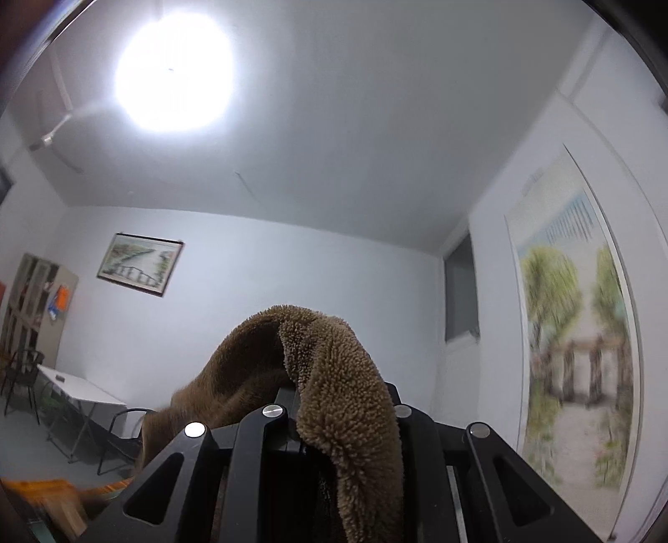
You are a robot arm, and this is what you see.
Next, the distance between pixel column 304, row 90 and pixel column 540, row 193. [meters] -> Looks like 1.64 m.
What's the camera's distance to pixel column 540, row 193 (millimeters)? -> Maybe 1152 mm.
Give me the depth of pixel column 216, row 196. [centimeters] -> 236 cm, roughly.
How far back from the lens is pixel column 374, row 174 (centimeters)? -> Maybe 195 cm.
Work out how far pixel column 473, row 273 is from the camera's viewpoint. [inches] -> About 83 in from the camera.
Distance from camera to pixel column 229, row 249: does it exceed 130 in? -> Nope.
